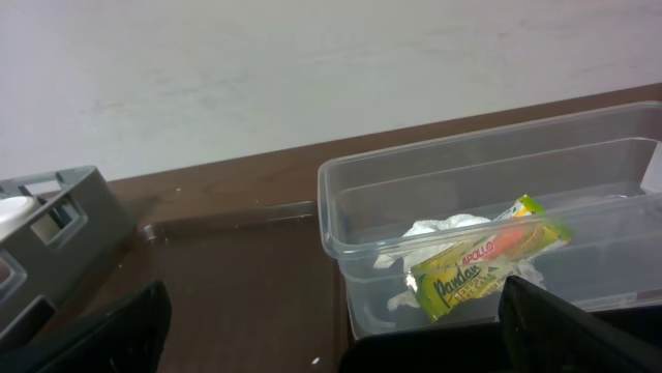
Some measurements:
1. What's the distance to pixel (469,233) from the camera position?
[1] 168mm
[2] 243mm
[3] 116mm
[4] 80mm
2
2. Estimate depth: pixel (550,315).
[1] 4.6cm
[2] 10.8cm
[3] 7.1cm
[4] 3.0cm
3
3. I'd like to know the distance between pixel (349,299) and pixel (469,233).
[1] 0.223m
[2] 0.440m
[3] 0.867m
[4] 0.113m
4
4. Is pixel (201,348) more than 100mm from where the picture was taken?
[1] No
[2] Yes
2
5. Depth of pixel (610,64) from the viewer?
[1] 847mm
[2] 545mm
2
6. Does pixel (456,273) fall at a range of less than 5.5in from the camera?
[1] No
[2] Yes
1
